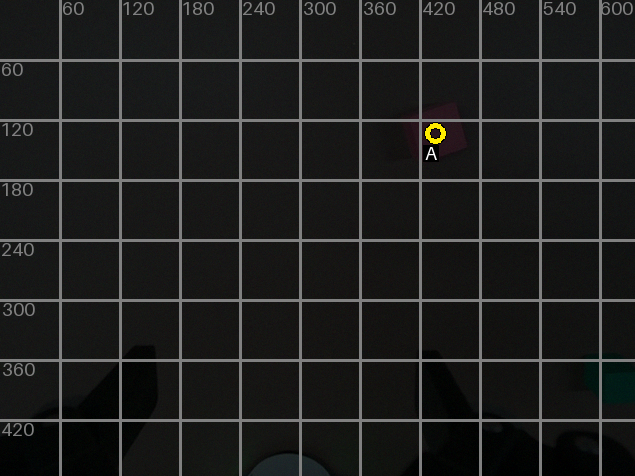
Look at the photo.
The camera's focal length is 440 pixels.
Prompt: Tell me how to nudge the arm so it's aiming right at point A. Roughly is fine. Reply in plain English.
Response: Needs 0.16 m right and 0.12 m up to point at point A.

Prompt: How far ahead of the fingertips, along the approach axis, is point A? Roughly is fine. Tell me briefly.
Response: 0.39 m along the approach axis.

